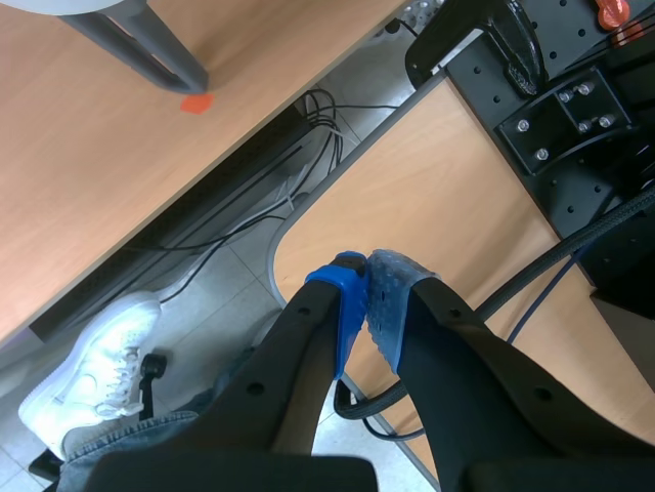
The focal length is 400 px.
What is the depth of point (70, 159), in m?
0.357
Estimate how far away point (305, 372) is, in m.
0.076
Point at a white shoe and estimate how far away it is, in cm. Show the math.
Position in the image: (87, 392)
Edge pixels: (47, 446), (160, 311)
Span in pixels = sqrt((160 - 47)**2 + (446 - 311)**2) = 176 px
Physical span ~ 24.9 cm
Distance from the camera = focal length * physical span / span in pixels = 400 * 24.9 / 176 = 56.6 cm
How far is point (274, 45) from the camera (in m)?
0.349
